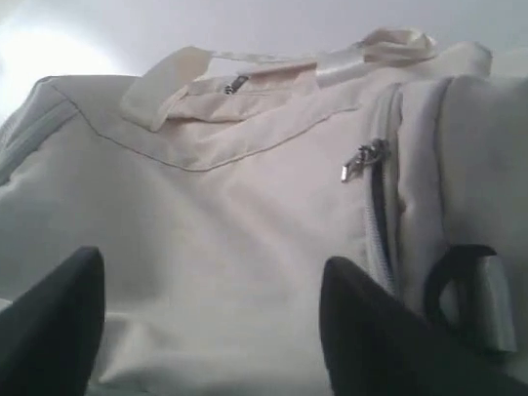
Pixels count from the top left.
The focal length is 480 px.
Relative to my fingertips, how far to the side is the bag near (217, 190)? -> The lateral move that lines the hand up with the bag near (217, 190) is 5 millimetres right.
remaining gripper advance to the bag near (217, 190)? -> Measured along the approach axis, the fingertips are short of the bag near (217, 190) by 250 millimetres.
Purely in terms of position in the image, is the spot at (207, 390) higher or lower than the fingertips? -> The spot at (207, 390) is lower in the image.
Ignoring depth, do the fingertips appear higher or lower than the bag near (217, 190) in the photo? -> The fingertips are lower in the photo.
